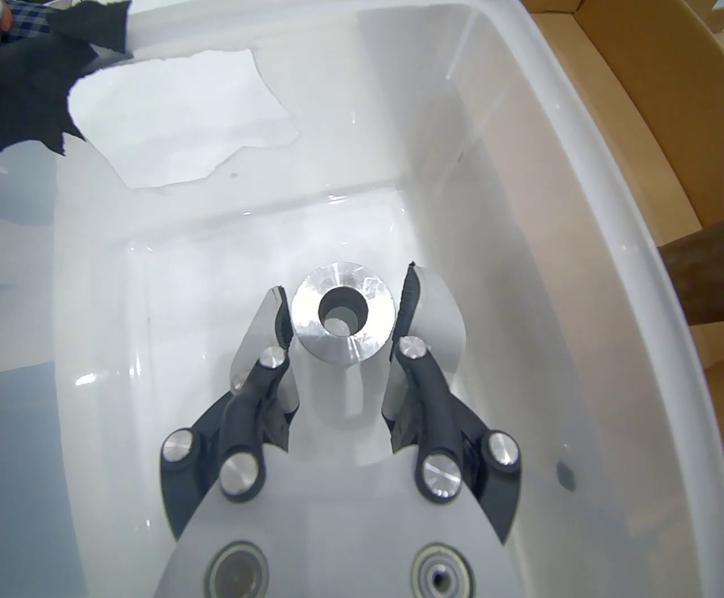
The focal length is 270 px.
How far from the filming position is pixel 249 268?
0.156m

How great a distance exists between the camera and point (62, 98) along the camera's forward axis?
7.8cm

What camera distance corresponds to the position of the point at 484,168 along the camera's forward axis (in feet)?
0.318

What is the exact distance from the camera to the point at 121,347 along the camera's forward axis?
0.143 meters

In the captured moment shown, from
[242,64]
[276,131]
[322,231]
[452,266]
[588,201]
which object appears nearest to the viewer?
[588,201]

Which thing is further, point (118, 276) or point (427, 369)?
point (118, 276)

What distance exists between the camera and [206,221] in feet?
0.520

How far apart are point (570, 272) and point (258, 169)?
5.25 inches

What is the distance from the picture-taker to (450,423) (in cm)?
6.6

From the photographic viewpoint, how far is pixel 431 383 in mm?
77

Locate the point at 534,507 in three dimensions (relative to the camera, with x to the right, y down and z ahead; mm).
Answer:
(78, 93, 104)

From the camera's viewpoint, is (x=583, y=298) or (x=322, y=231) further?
(x=322, y=231)

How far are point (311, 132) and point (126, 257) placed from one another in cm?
13.0

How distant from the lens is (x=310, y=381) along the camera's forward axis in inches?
5.62

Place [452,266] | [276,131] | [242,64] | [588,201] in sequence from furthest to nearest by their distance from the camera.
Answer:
1. [452,266]
2. [276,131]
3. [242,64]
4. [588,201]

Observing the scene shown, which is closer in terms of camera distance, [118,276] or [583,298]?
[583,298]

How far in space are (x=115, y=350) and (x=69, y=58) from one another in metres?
0.134

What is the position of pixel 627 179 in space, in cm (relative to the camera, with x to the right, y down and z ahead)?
(19.7, -7.5, 17.3)

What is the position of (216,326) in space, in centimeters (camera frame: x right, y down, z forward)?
(-7.4, 2.2, 14.8)

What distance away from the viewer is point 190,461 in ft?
0.210

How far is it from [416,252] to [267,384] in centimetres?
11.3

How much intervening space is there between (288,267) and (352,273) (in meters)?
0.065

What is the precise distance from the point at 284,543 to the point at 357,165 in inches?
5.96
